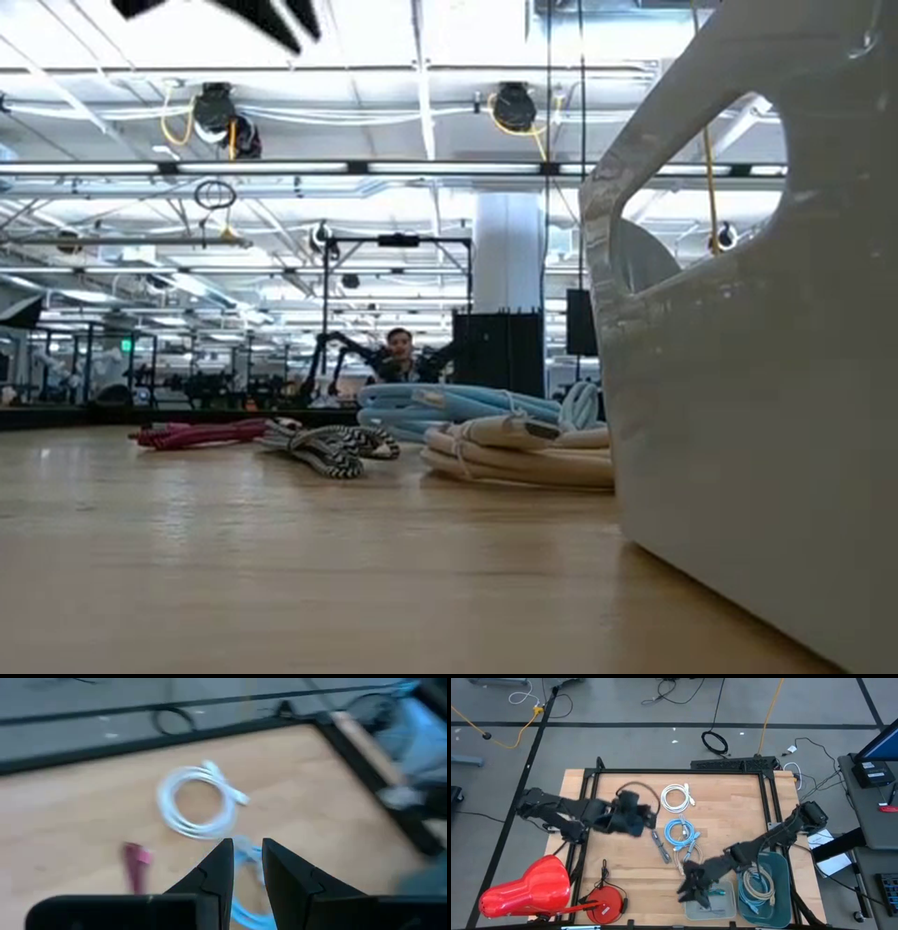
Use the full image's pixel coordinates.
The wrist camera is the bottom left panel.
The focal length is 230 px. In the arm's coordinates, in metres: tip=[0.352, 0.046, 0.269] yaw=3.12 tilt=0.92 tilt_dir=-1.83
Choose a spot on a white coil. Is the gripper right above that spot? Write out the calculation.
White coil: pixel (199, 804)
Where the gripper would land: (176, 909)
Offset right in the image ≈ 0.023 m
Offset up in the image ≈ 0.188 m
Image right, in the arm's axes = (cos(yaw), sin(yaw)) = (cos(3.12), sin(3.12)) = (-1.000, 0.022)
Image up, in the arm's axes = (-sin(yaw), cos(yaw)) = (-0.022, -1.000)
Move = offset right · image right + offset up · image up = 0.023 · (-1.000, 0.022) + 0.188 · (-0.022, -1.000) = (-0.027, -0.187) m
Target = tip + move = (0.352, 0.046) + (-0.027, -0.187) = (0.325, -0.141) m
Distance to move = √((-0.027)² + (-0.187)²) = 0.189 m
Lined up (within 0.02 m)? 0.189 ≥ 0.02, so no
